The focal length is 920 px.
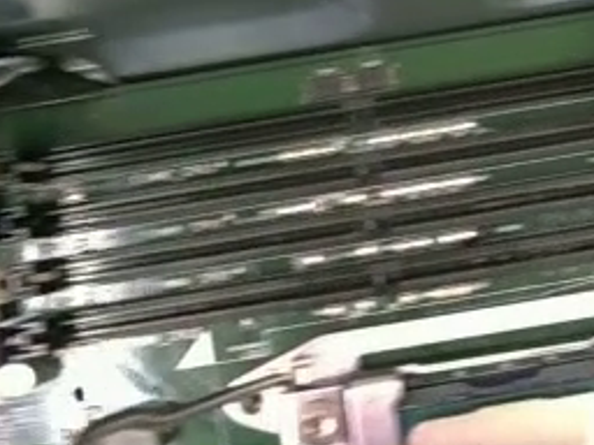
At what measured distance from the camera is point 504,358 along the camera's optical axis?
0.552 ft

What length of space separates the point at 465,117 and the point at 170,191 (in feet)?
0.187

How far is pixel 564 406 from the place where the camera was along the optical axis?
16.4 centimetres

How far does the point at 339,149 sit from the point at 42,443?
0.257ft

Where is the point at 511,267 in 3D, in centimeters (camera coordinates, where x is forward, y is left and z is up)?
(17.0, -4.0, -0.8)

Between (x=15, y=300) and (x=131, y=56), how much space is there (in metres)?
0.048

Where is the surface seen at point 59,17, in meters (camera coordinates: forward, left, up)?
(0.142, 0.035, 0.031)

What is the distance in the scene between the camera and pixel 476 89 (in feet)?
0.557

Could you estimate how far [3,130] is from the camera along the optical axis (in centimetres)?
18.1

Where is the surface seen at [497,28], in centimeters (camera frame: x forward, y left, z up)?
(16.9, -3.8, 3.7)

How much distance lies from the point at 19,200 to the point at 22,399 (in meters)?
0.038

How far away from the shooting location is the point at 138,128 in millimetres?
178

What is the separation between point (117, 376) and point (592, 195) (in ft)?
0.313

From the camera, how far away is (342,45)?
173mm

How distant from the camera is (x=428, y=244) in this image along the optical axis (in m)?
0.172

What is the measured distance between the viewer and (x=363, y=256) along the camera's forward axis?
174 millimetres

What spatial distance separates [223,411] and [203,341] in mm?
14

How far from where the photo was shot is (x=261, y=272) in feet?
0.579
